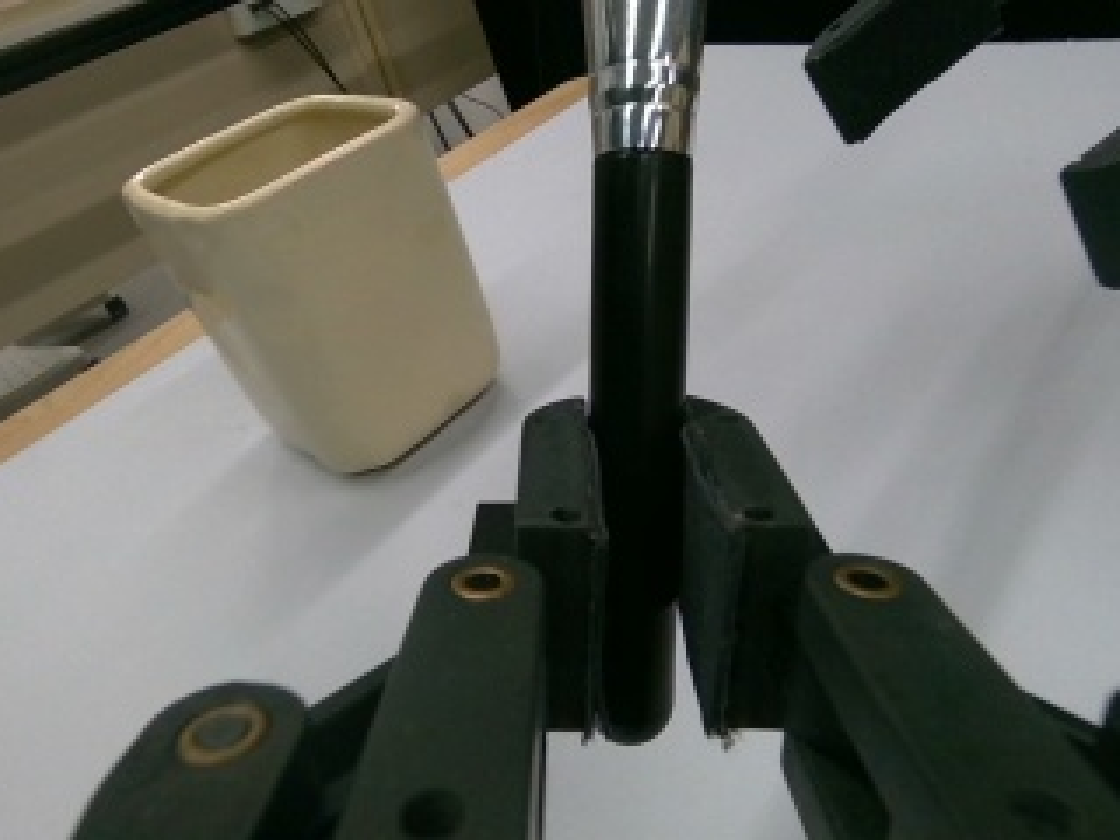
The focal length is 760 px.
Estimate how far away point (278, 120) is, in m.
0.271
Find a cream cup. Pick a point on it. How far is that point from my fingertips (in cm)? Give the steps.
Where the fingertips would meet: pixel (619, 470), depth: about 11.4 cm
Cream cup: pixel (320, 278), depth: about 22.3 cm
Forward = object depth - fingertip depth = 22.3 - 11.4 = 10.9 cm
Right of the fingertips: about -7.8 cm
Down from the fingertips: about -4.9 cm
Distance = sqrt(forward^2 + right^2 + down^2) = sqrt(10.9^2 + (-7.8)^2 + (-4.9)^2) = 14.3 cm
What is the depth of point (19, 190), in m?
1.154
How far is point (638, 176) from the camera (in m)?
0.079
